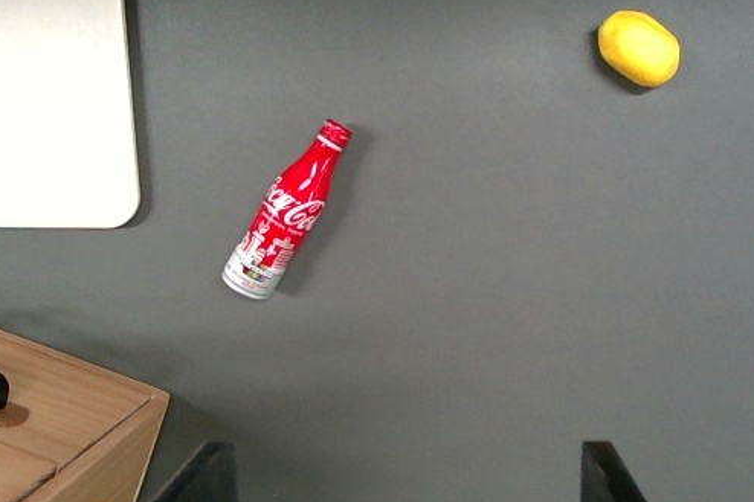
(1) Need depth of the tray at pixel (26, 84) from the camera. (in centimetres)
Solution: 58.3 centimetres
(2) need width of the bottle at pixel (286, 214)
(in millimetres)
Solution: 51 millimetres
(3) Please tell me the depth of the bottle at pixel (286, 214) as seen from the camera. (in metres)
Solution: 0.545 metres
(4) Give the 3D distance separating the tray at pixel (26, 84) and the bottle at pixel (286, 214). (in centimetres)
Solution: 30.5 centimetres
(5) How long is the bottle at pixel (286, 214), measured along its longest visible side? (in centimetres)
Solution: 19.0 centimetres
